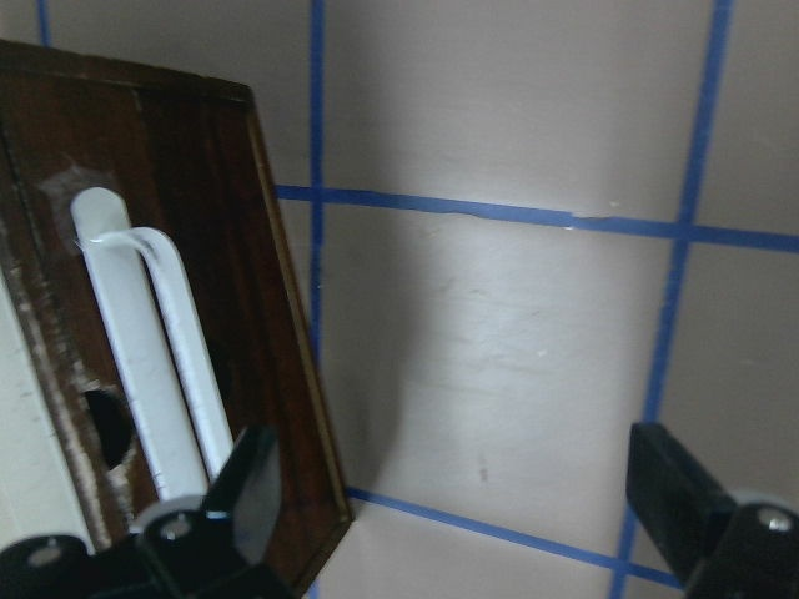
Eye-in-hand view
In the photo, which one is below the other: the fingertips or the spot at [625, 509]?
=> the spot at [625, 509]
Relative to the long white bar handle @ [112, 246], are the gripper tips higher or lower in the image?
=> lower
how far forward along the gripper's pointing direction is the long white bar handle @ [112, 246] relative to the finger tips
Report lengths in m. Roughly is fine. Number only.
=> 0.11
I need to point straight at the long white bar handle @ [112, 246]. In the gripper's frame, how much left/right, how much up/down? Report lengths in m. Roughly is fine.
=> 0.15 to the left and 0.04 up
